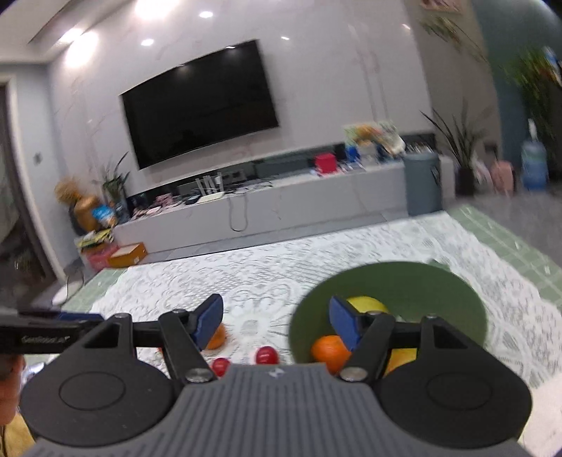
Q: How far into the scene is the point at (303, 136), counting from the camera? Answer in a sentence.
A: Seen from the camera, the point at (303, 136) lies at a depth of 1.85 meters.
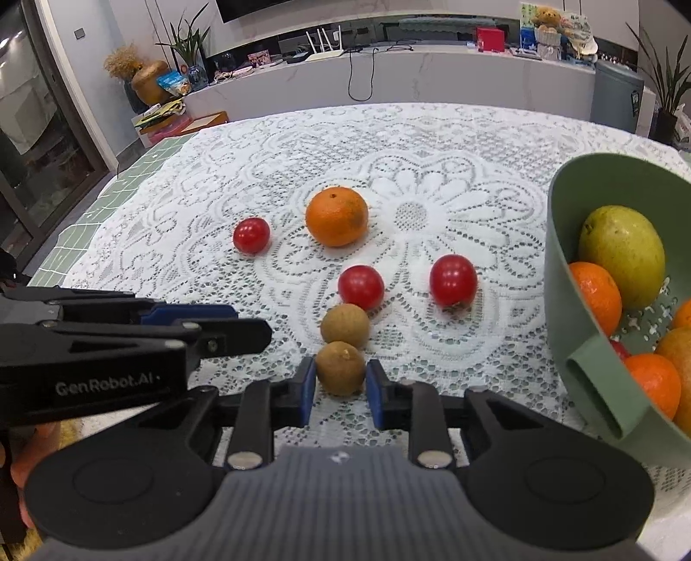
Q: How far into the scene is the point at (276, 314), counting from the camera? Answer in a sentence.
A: Seen from the camera, the point at (276, 314) lies at a depth of 0.22 meters.
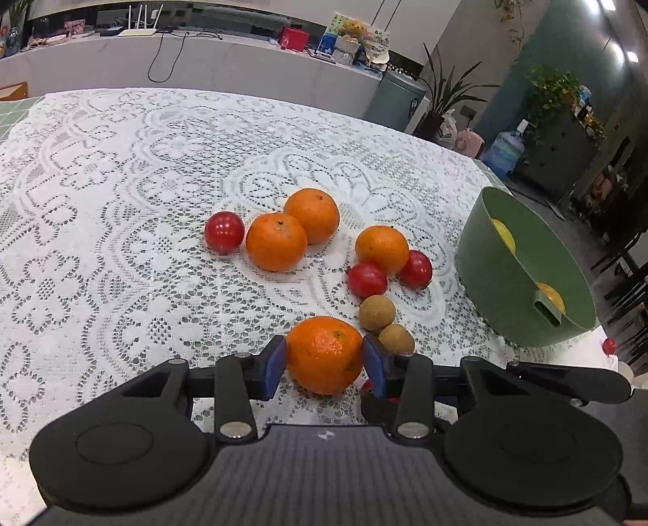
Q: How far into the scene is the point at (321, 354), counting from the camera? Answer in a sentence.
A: Seen from the camera, the point at (321, 354) lies at a depth of 0.14 meters.
